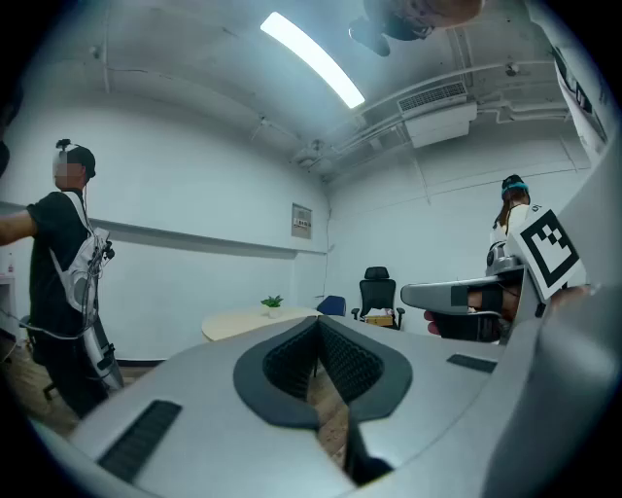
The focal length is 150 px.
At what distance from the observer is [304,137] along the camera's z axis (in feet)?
6.488

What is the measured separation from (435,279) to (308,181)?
255.1 centimetres

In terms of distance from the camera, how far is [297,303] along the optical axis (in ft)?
7.088

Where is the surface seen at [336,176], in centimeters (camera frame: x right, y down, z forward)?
(48.3, -138.1, 275.1)

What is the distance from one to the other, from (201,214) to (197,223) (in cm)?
10.6

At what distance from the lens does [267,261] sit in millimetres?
1999

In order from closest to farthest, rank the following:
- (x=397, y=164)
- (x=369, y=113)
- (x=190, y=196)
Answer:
(x=190, y=196) < (x=369, y=113) < (x=397, y=164)

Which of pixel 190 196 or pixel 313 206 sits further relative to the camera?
pixel 313 206

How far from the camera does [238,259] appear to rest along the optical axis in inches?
67.12

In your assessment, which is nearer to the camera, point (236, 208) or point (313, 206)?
point (236, 208)

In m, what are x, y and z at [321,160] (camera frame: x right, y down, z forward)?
(0.151, -1.480, 2.352)

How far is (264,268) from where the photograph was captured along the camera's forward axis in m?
1.945

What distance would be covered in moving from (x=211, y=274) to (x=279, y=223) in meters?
1.112

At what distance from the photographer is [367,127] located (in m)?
1.662

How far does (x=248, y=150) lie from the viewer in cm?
179.6

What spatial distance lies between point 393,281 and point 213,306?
2.272 m

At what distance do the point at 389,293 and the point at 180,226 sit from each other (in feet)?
8.454

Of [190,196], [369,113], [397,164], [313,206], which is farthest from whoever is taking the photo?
[313,206]

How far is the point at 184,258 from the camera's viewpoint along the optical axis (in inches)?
49.47

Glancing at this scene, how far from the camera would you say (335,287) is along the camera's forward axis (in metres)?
2.427

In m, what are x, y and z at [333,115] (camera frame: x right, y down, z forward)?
(0.285, -1.748, 1.572)

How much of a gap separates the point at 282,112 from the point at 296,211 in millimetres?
1468
